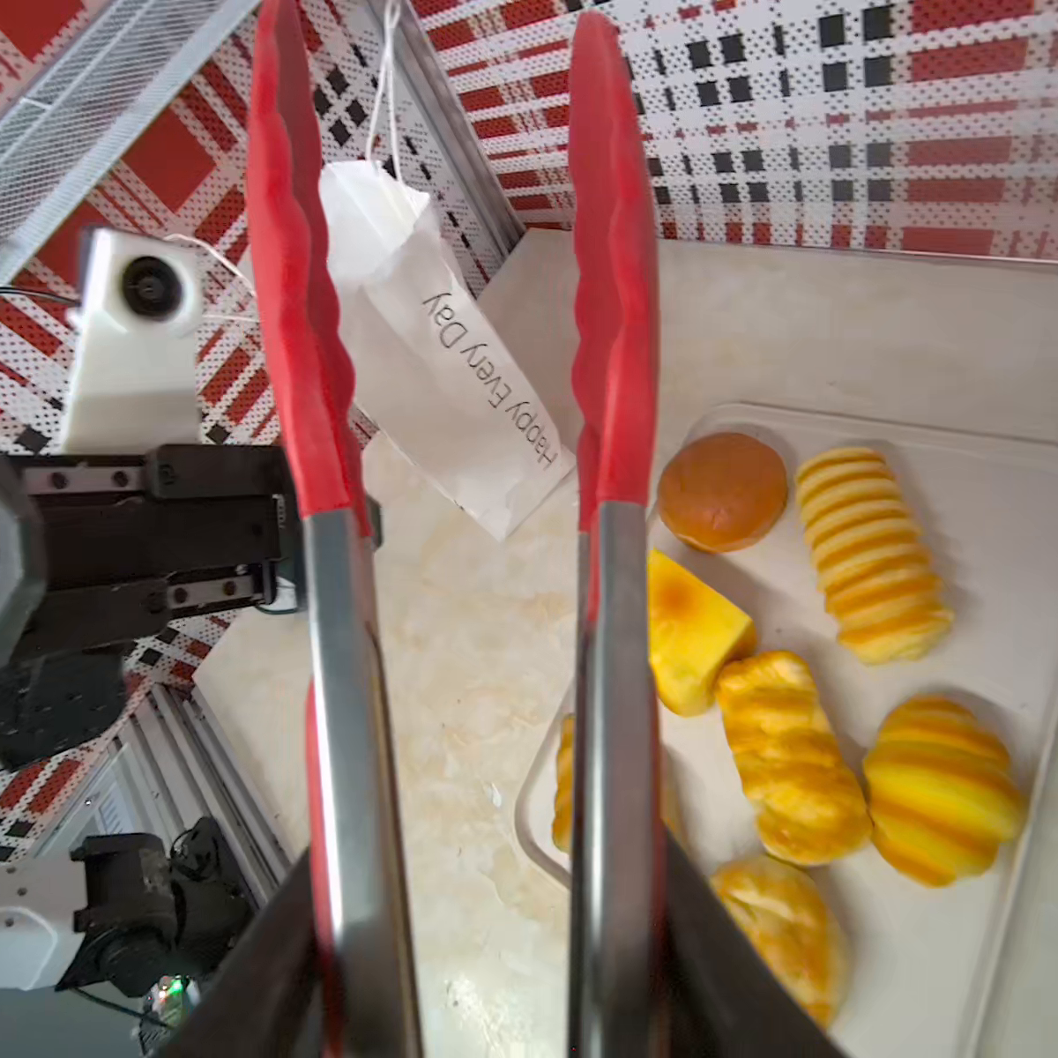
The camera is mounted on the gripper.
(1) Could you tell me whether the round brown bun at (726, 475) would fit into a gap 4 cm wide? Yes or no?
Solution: No
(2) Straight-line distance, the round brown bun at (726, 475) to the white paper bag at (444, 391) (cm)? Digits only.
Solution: 22.4
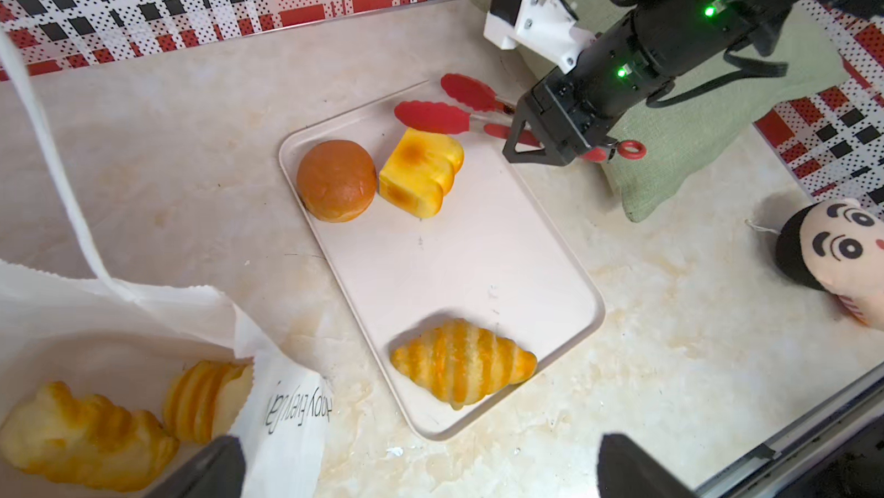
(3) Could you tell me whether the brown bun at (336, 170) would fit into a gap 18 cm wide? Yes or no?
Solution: Yes
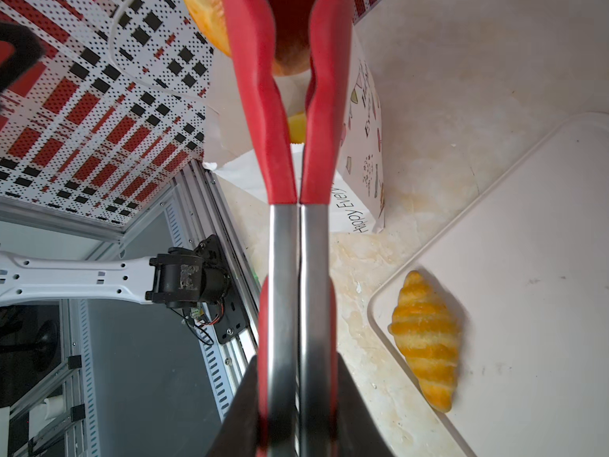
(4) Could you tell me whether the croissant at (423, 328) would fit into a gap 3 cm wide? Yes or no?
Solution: No
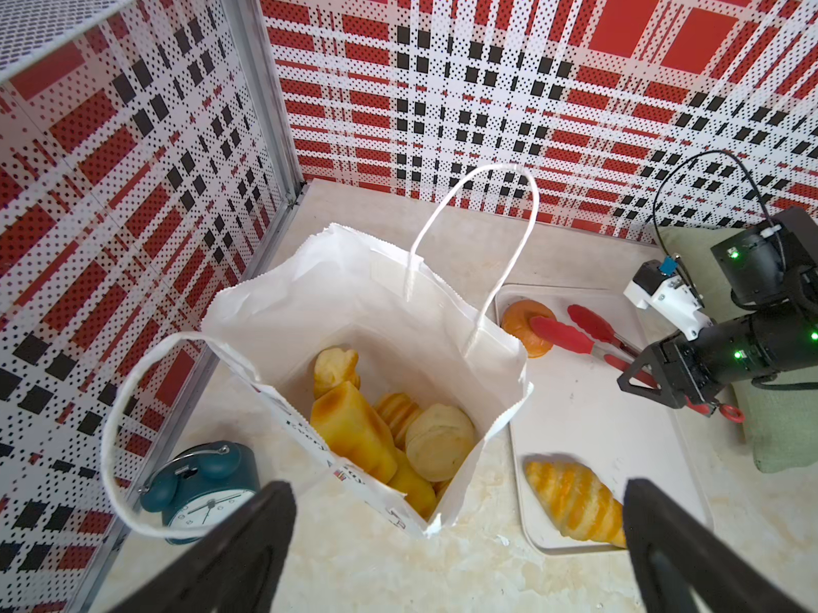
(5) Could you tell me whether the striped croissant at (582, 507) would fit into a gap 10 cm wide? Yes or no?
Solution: Yes
